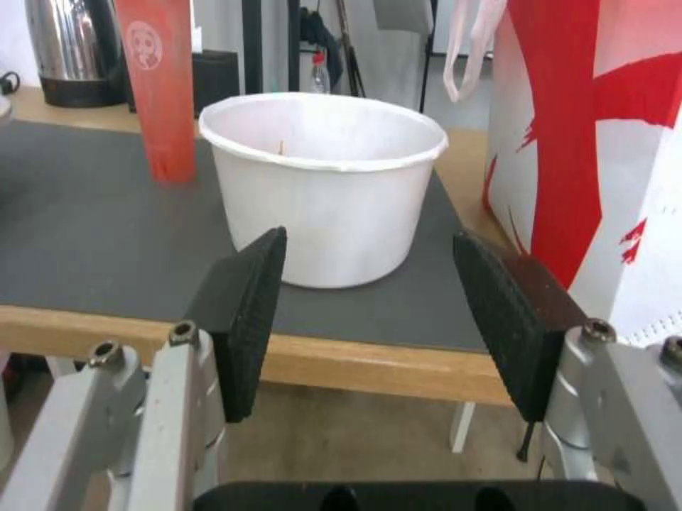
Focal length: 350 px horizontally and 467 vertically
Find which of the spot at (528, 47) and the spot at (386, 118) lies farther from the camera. spot at (386, 118)
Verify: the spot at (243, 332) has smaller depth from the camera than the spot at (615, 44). Yes
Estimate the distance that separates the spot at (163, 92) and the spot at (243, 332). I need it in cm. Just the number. 39.8
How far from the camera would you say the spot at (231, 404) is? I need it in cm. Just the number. 8.7
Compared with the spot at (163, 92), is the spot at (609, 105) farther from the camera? No
